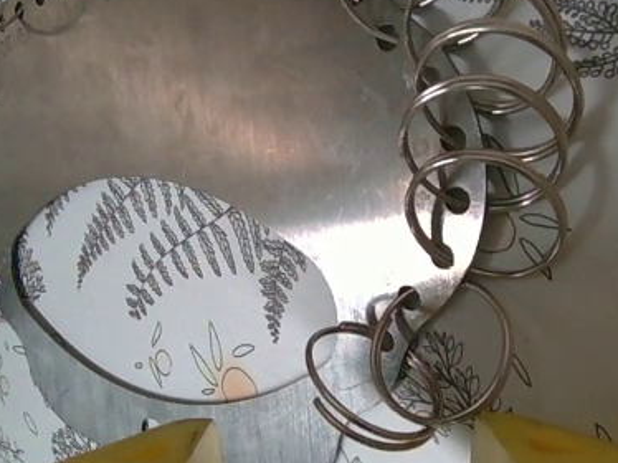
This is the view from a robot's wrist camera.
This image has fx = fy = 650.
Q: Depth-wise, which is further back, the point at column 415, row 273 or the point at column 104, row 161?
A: the point at column 104, row 161
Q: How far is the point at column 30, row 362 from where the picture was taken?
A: 19.2 centimetres
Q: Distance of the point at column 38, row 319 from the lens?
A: 18.5 centimetres
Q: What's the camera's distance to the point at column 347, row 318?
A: 11.5 centimetres
